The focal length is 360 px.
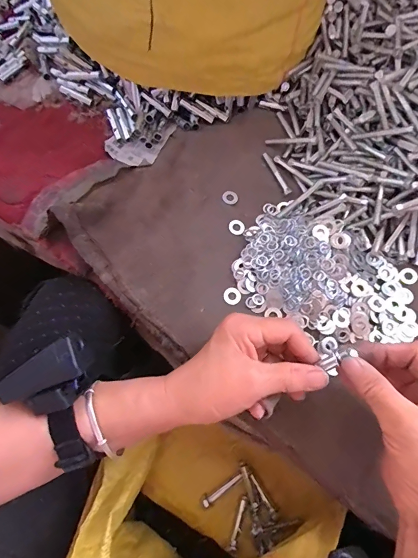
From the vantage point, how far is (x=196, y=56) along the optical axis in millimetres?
381

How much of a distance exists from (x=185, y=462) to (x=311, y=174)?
0.369 m

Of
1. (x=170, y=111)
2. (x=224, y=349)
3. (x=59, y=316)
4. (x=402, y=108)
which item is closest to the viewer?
(x=224, y=349)

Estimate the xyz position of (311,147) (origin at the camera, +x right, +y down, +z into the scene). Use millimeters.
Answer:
(116, -149, 414)

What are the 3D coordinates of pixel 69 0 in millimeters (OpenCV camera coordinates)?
(-166, -329, 431)

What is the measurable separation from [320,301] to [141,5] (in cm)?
33.6

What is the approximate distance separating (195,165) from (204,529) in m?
0.417

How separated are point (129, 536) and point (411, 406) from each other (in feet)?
1.159

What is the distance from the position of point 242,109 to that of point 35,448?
1.343 ft

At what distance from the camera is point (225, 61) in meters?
0.387

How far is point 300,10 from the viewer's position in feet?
1.185

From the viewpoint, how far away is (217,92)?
0.414 metres

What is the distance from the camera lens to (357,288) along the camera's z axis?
357mm

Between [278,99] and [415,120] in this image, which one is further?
[278,99]

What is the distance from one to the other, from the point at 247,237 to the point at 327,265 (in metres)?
0.084

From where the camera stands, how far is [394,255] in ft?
1.218

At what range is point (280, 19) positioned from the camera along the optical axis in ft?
1.183

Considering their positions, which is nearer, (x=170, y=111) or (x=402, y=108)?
(x=402, y=108)

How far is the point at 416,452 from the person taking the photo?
229 mm

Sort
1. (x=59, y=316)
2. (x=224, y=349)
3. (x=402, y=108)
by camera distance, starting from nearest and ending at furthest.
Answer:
(x=224, y=349) < (x=59, y=316) < (x=402, y=108)

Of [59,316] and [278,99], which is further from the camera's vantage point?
[278,99]

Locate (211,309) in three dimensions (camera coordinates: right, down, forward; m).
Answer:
(0.003, 0.029, 0.355)

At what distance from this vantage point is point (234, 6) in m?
0.352
